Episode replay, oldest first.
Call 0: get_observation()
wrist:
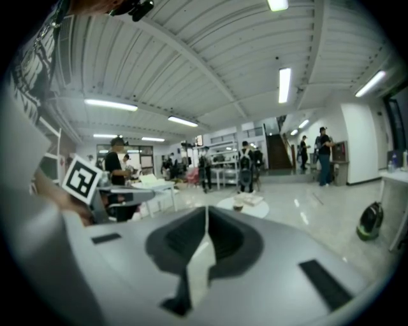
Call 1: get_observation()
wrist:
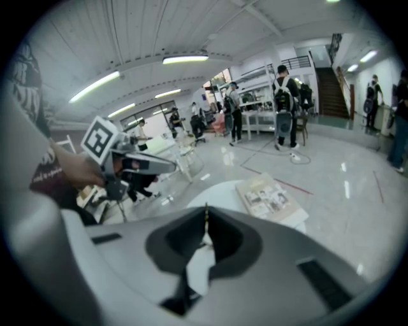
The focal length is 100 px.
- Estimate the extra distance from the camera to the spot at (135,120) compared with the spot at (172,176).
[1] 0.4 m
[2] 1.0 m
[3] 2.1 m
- 3
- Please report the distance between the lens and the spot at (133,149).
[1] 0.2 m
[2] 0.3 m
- 1
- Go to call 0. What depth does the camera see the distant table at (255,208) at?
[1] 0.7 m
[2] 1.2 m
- 1
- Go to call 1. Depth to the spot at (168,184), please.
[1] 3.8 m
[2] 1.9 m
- 2
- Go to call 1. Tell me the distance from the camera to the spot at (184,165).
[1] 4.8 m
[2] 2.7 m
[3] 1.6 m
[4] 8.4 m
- 3
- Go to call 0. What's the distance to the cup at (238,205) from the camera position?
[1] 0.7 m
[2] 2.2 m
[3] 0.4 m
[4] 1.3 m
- 1
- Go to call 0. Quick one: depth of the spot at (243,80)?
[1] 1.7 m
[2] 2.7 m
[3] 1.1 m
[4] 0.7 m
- 1
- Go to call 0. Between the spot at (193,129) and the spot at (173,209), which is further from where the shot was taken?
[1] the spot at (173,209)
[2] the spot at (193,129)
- 2
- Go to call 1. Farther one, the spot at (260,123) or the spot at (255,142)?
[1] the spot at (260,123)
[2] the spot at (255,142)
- 1
